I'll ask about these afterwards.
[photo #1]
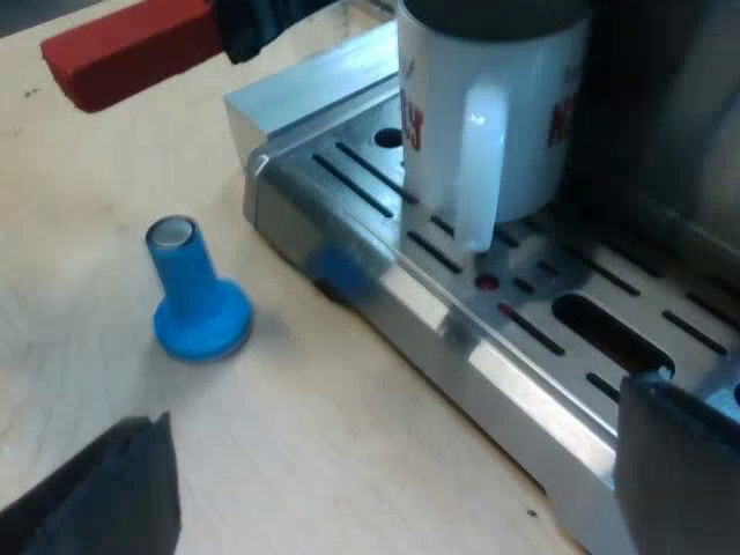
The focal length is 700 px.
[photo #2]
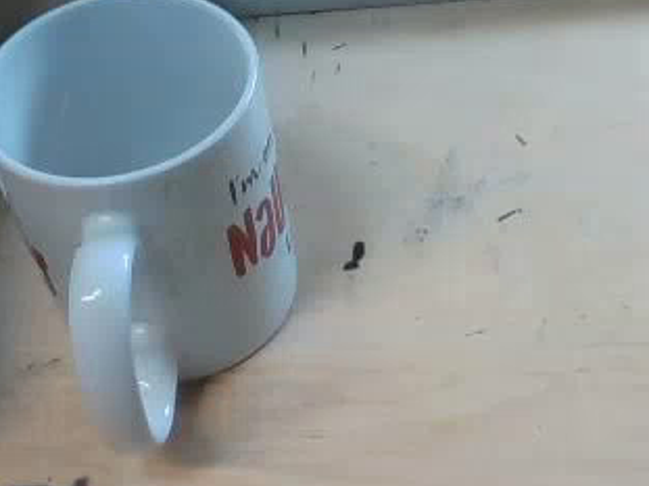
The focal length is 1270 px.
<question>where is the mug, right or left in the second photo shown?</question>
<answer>left</answer>
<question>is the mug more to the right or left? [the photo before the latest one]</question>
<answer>right</answer>
